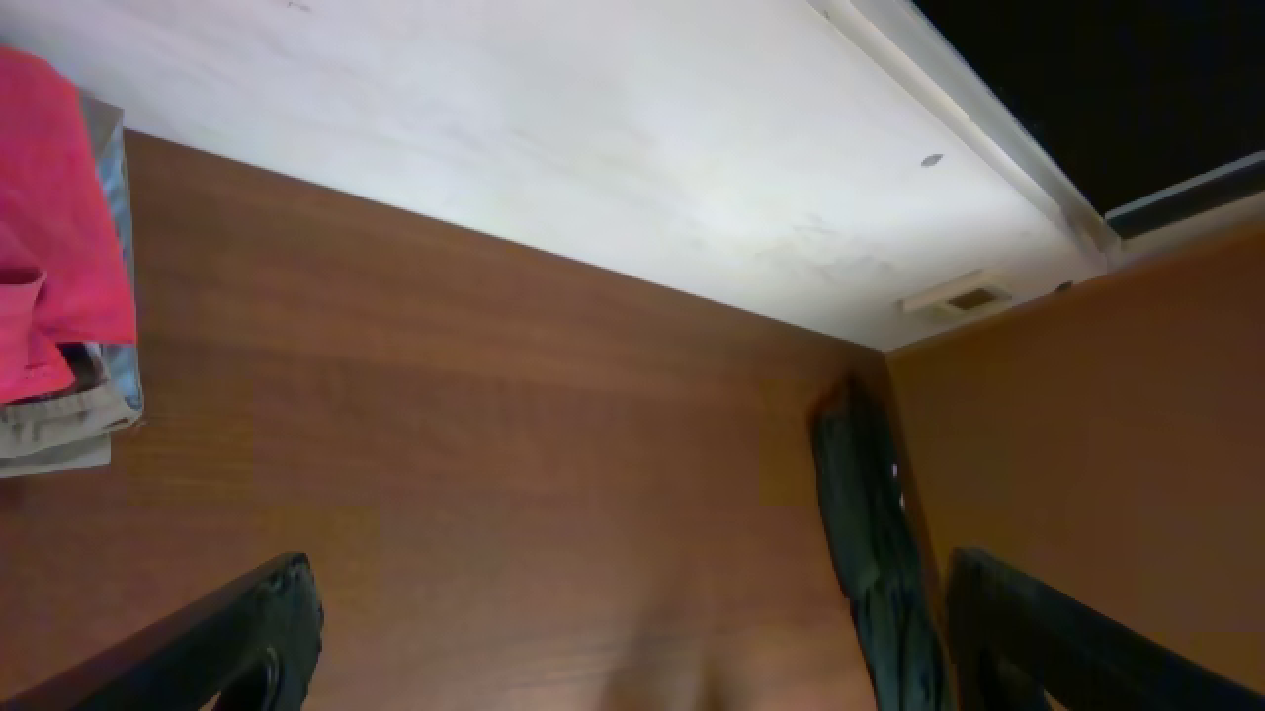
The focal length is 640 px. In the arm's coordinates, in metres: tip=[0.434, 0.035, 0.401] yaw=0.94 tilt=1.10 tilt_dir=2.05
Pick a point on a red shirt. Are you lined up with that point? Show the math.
Red shirt: at (72, 277)
Where the gripper would land if lowered straight down: (164, 646)
Error right in the image ≈ -0.101 m
Error up in the image ≈ 0.166 m
Image right, in the arm's axes = (cos(yaw), sin(yaw)) = (cos(0.94), sin(0.94)) = (0.590, 0.808)
Image up, in the arm's axes = (-sin(yaw), cos(yaw)) = (-0.808, 0.590)
Move = error right × image right + error up × image up = -0.101 × (0.590, 0.808) + 0.166 × (-0.808, 0.590) = (-0.194, 0.016) m
Target = tip + move = (0.434, 0.035) + (-0.194, 0.016) = (0.240, 0.051) m
Length of the move = √((-0.194)² + 0.016²) = 0.195 m
Lined up (within 0.02 m)? 0.195 ≥ 0.02, so no
